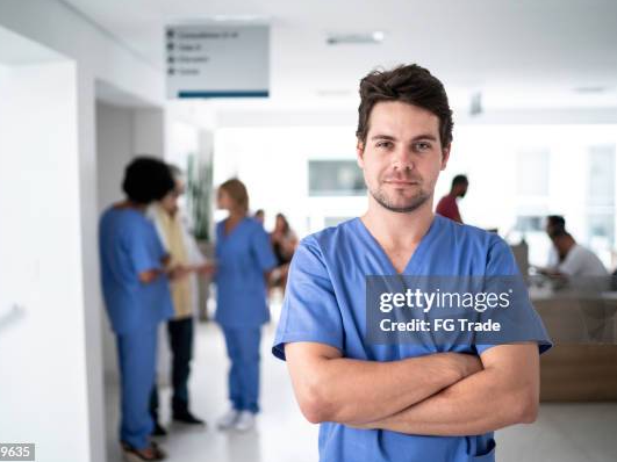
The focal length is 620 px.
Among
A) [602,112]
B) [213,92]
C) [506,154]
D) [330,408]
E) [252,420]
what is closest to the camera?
[330,408]

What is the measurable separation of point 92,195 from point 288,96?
5.37 ft

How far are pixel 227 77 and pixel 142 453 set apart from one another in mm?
1869

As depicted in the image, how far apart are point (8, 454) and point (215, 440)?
1.12 meters

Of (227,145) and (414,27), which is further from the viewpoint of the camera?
(227,145)

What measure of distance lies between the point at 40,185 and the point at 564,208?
212 cm

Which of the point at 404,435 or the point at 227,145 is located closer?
the point at 404,435

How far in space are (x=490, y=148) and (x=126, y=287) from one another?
5.77 ft

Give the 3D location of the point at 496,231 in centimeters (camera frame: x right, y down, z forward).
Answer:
(43, 0, 142)

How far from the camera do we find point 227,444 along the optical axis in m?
3.32

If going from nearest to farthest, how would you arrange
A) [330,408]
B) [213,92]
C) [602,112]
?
[330,408]
[602,112]
[213,92]

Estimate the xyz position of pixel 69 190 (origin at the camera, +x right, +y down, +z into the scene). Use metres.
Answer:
(-1.01, -0.17, 2.61)

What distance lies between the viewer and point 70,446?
2671 millimetres

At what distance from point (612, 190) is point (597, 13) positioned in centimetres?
93

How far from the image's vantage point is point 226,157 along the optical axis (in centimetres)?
363

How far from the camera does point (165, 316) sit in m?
3.11

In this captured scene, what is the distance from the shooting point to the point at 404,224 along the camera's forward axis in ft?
3.88

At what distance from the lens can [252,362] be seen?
3.51 metres

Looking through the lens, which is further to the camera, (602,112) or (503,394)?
(602,112)

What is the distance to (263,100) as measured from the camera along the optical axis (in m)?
2.90

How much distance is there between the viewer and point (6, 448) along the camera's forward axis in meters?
2.62

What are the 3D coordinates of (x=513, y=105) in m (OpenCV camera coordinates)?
(0.83, -0.51, 2.51)

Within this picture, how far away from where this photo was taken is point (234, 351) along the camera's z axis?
3.53 metres
